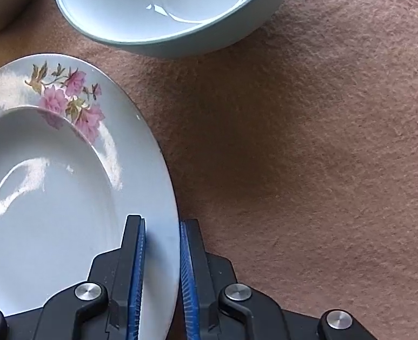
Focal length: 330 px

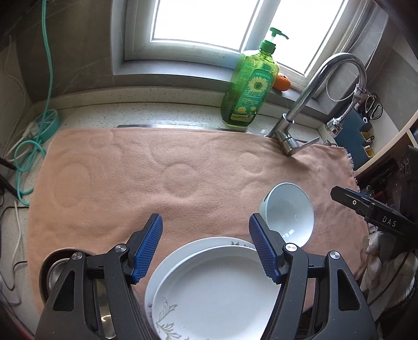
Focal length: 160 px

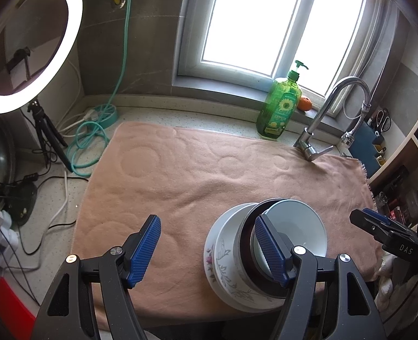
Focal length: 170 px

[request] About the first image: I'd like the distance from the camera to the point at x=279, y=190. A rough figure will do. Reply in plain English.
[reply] Around 14 cm.
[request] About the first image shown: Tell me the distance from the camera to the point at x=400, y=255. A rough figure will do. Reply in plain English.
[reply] Roughly 12 cm.
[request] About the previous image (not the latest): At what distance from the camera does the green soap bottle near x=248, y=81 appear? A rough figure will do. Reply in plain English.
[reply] Depth: 30 cm.
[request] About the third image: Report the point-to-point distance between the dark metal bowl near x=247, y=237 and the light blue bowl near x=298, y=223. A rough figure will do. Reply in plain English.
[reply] Roughly 8 cm in a straight line.
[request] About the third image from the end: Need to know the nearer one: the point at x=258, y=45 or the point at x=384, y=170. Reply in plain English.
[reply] It looks like the point at x=384, y=170 is nearer.
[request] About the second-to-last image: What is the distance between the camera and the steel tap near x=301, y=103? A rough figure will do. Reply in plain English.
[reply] 29 cm from the camera.
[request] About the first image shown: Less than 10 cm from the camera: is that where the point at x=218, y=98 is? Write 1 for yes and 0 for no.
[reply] 0
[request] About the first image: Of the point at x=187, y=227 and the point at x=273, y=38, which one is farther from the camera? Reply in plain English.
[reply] The point at x=273, y=38 is more distant.
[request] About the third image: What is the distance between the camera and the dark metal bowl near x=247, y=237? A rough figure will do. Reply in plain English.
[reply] Depth: 19 cm.
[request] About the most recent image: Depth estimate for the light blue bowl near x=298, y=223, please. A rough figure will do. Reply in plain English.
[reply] Approximately 20 cm.
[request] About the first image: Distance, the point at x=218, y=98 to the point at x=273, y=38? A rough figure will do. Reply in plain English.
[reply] About 4 cm, straight-line.
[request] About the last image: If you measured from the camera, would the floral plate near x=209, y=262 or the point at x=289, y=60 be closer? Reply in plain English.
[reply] The floral plate near x=209, y=262.
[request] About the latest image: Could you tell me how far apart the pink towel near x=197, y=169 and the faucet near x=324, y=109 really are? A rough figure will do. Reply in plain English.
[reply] Looks like 39 cm.
